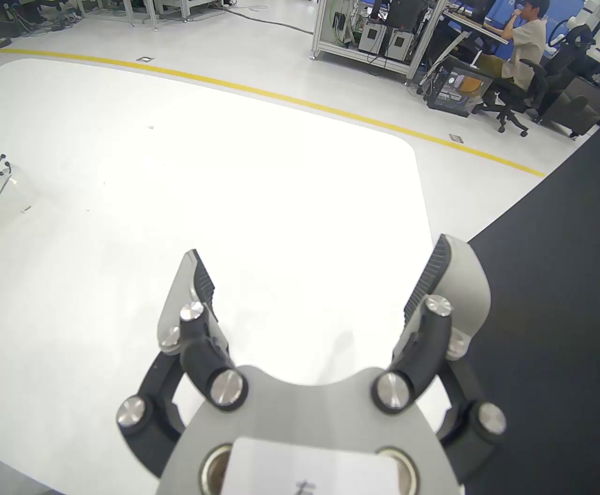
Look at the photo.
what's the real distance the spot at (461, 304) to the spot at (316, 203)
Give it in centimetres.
Around 26.2cm, point to point.
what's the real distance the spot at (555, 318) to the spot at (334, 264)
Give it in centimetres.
Around 33.3cm, point to point.
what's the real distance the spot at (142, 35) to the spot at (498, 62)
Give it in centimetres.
Around 374.8cm, point to point.
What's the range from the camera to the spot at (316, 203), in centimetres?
It's about 33.2cm away.
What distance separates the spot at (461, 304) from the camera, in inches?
The depth is 3.3in.
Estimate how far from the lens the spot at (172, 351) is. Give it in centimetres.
7.8cm.
